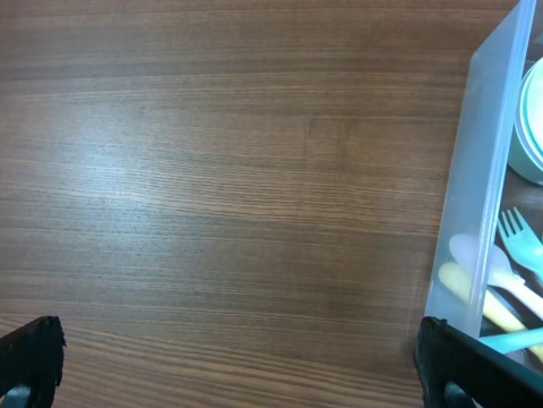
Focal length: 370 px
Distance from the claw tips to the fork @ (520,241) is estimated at 13 inches.
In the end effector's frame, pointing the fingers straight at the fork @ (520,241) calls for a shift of 9 inches to the right and 4 inches down.
